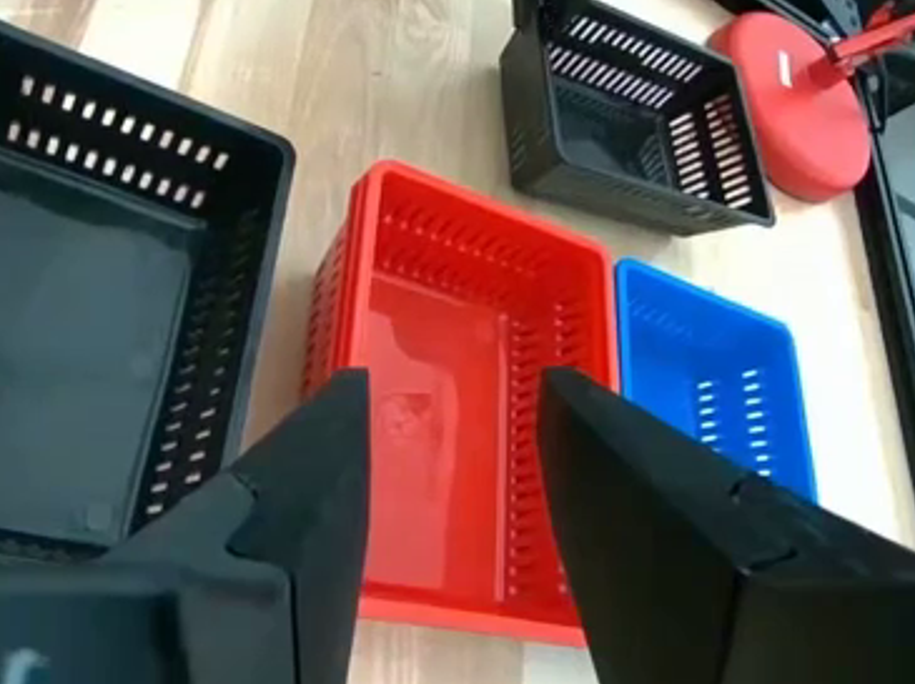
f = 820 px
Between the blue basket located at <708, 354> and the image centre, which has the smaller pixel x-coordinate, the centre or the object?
the centre
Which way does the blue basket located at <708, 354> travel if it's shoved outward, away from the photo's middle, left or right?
right
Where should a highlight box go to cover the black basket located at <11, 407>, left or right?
left
